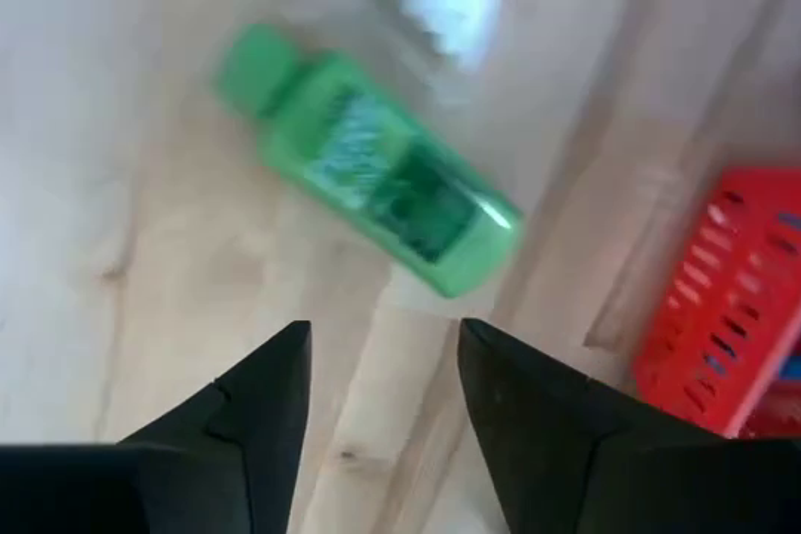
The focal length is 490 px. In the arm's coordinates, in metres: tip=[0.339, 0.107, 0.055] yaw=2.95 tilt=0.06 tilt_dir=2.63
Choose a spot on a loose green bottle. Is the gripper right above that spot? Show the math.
Loose green bottle: at (371, 187)
Where the gripper would land: (370, 250)
Offset right in the picture ≈ -0.003 m
Offset up in the picture ≈ 0.028 m
Picture right, in the arm's axes = (cos(yaw), sin(yaw)) = (cos(2.95), sin(2.95)) = (-0.982, 0.190)
Picture up, in the arm's axes = (-sin(yaw), cos(yaw)) = (-0.190, -0.982)
Move = offset right × picture right + offset up × picture up = -0.003 × (-0.982, 0.190) + 0.028 × (-0.190, -0.982) = (-0.002, -0.028) m
New position = tip + move = (0.339, 0.107) + (-0.002, -0.028) = (0.337, 0.079) m
Length of the move = √((-0.002)² + (-0.028)²) = 0.028 m
Lined up (within 0.02 m)? 0.028 ≥ 0.02, so no
